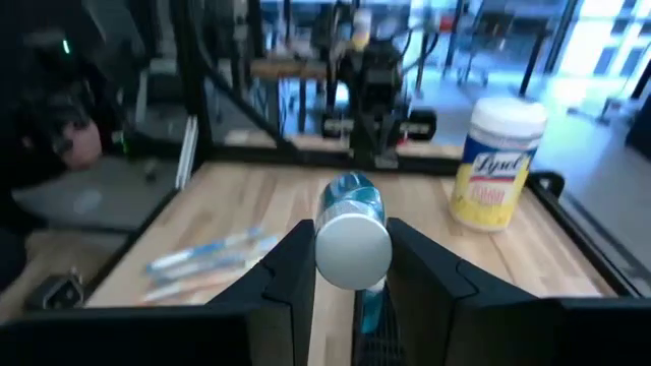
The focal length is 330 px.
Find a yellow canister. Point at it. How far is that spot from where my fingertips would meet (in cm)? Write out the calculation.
Where the fingertips would meet: at (356, 236), depth ≈ 10.9 cm
Yellow canister: at (495, 164), depth ≈ 51.4 cm
Forward = object depth − fingertip depth = 51.4 − 10.9 = 40.5 cm
Right of the fingertips ≈ 25.7 cm
Down from the fingertips ≈ -4.4 cm
Straight-line distance = √(forward² + right² + down²) = √(40.5² + 25.7² + (-4.4)²) = 48.2 cm
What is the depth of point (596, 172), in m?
2.440
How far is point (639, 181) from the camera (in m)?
2.343
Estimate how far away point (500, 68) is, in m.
4.201
